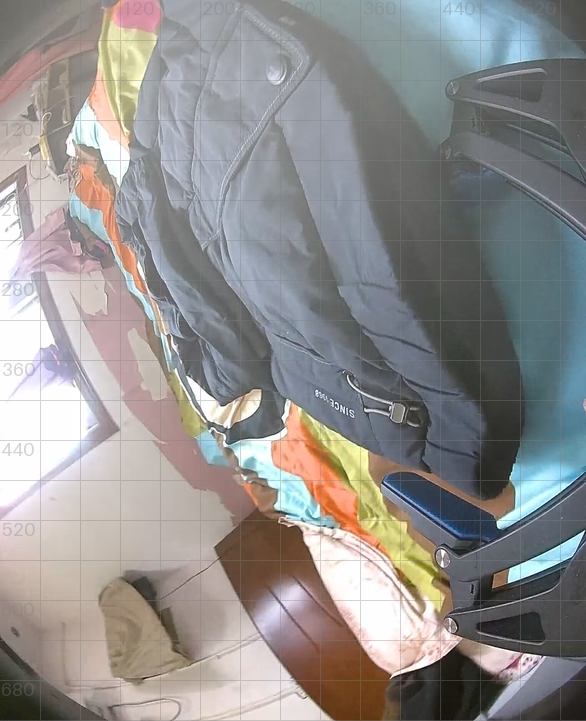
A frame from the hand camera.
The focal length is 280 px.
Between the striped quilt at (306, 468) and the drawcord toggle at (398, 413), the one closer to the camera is the drawcord toggle.
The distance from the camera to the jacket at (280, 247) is 0.111 meters.
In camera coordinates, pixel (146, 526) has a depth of 1.155 meters.
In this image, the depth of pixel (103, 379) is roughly 1.096 meters.
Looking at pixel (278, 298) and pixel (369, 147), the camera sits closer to pixel (369, 147).
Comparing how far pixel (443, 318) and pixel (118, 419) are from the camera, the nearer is pixel (443, 318).
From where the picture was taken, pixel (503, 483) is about 0.101 meters away.
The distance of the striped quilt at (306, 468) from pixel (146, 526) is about 1.313 meters.
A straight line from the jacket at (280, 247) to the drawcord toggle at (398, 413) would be 0.095 meters long.
